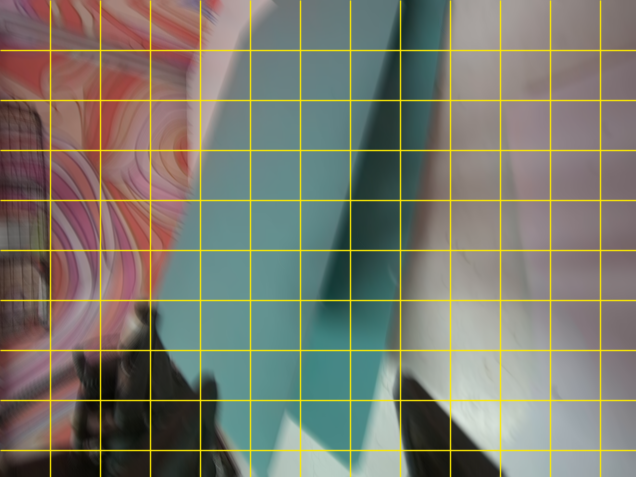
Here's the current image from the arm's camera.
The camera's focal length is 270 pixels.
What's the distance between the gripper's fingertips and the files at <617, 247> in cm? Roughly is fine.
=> 12
